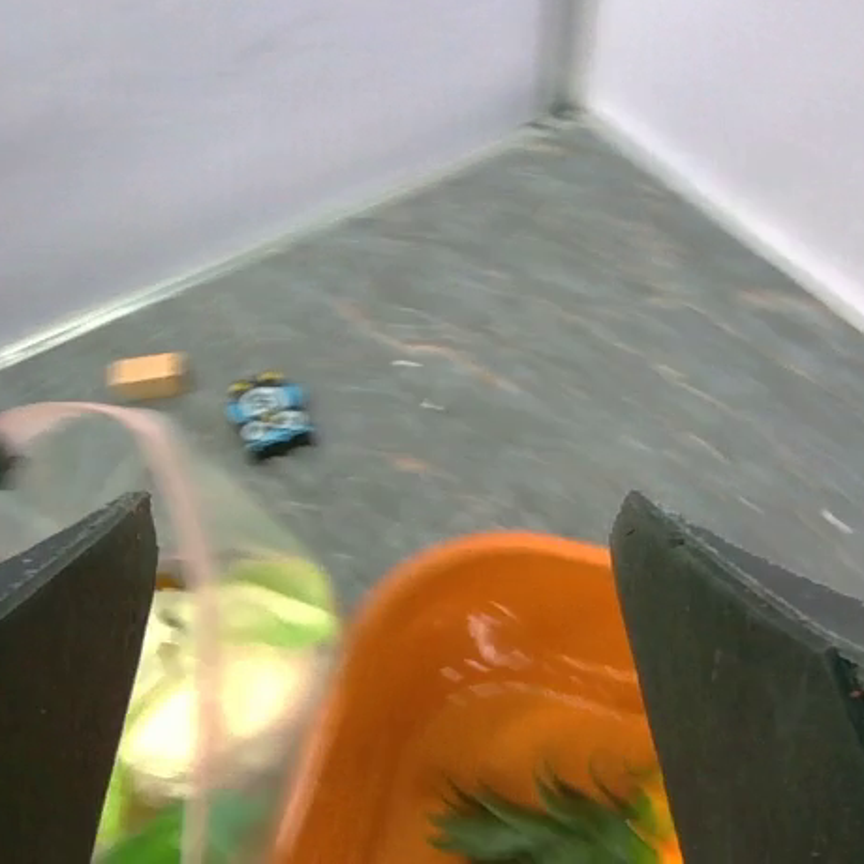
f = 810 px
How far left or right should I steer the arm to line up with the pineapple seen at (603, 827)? 97 mm right
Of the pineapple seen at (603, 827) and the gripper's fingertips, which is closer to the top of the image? the gripper's fingertips
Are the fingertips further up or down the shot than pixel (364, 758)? up
